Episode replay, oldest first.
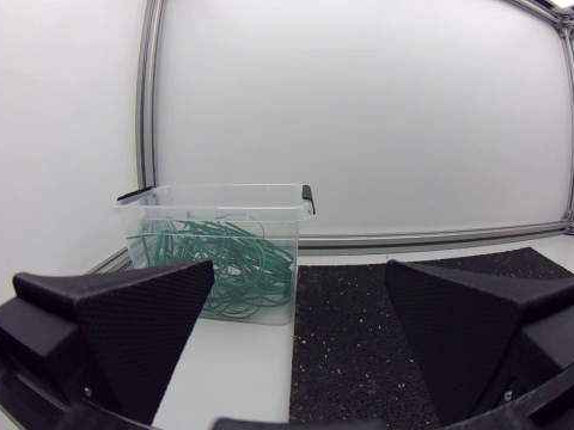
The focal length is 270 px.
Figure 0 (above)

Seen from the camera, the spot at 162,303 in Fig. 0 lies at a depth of 7.1 centimeters.
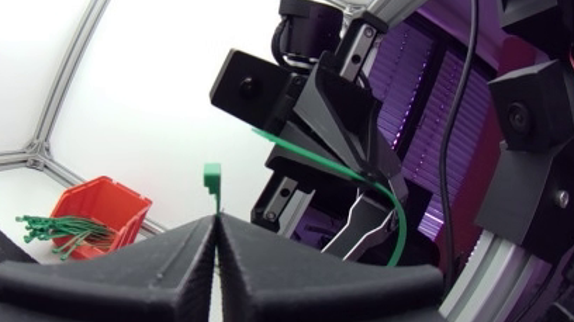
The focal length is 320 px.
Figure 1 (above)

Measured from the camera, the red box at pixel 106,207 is 66.7 centimeters away.
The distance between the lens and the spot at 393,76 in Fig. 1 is 255.0 centimeters.
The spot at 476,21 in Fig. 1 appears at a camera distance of 20.6 centimeters.
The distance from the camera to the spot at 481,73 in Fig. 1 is 245.5 centimeters.
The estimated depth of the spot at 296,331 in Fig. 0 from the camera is 33.2 centimeters.
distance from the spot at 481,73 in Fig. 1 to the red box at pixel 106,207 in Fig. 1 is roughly 299.7 centimeters
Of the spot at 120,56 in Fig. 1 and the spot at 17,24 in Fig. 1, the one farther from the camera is the spot at 120,56 in Fig. 1.
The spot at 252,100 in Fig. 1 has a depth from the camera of 21.5 centimeters.
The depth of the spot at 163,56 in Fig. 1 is 76.3 centimeters.
